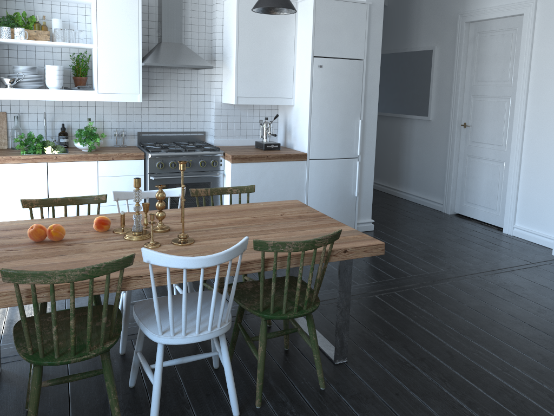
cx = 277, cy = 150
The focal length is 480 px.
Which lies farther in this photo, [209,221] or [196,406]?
[209,221]

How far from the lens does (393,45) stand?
695cm

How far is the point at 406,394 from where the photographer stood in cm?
238

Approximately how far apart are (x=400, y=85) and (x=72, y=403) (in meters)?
5.71

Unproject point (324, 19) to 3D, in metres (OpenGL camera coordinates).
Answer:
(0.46, 1.26, -4.54)

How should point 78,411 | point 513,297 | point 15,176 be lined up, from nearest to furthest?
point 78,411, point 513,297, point 15,176

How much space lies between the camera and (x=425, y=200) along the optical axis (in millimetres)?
6394

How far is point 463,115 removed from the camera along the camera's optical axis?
5839mm

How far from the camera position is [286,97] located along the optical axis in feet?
15.9

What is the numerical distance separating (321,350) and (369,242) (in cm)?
77

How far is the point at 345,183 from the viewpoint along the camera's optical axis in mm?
4864

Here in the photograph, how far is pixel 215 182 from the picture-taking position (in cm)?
450

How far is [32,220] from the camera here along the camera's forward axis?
2.67m

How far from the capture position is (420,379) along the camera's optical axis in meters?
2.50

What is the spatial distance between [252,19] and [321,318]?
2815mm

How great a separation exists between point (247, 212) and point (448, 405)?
59.0 inches

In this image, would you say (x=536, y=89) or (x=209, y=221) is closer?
(x=209, y=221)

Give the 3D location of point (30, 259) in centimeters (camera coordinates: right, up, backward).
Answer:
(-108, -47, -210)

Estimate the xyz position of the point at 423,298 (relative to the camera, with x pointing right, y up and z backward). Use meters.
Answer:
(1.08, -1.08, -3.50)

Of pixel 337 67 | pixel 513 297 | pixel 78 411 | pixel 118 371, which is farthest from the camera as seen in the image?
pixel 337 67

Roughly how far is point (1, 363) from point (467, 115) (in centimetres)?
522

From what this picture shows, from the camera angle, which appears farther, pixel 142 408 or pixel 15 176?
pixel 15 176

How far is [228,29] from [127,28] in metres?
0.98
